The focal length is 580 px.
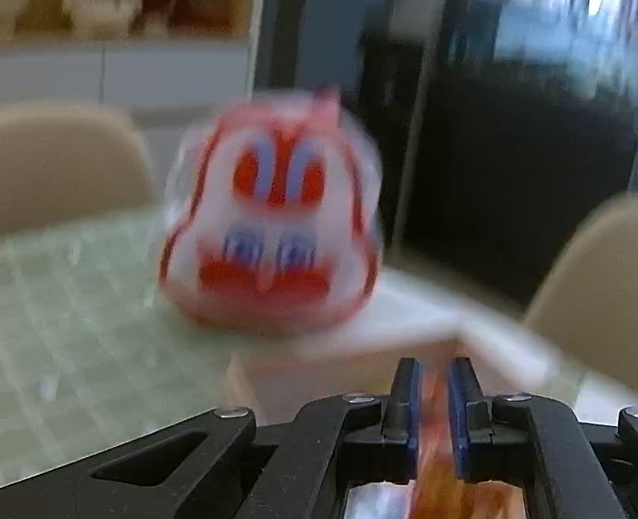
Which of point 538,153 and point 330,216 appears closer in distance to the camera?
point 330,216

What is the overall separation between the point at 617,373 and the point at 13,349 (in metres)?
0.77

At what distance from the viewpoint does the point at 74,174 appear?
874 mm

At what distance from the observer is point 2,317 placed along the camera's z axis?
0.51 meters

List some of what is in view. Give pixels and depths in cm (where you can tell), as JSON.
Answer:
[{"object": "green checked table", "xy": [41, 340], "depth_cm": 49.4}, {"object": "thin orange snack packet", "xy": [440, 487]}]

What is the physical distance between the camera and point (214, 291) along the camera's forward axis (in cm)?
52.8

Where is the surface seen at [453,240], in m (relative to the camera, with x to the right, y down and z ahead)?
(0.584, -0.084, 2.479)

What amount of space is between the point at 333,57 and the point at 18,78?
77.10 inches

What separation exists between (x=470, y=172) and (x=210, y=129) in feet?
6.45

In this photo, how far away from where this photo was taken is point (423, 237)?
261.7 cm

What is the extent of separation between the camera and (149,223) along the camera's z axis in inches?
27.17

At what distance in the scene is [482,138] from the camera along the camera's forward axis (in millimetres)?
2225

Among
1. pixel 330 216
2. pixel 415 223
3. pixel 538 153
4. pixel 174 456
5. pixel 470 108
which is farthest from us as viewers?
pixel 415 223

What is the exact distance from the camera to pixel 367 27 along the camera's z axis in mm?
2573

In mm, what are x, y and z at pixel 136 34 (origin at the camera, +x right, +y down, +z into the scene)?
(-492, -563, 1375)

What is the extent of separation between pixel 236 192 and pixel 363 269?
14.2cm

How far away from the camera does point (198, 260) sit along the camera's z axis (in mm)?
519

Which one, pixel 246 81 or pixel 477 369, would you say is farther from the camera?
pixel 246 81
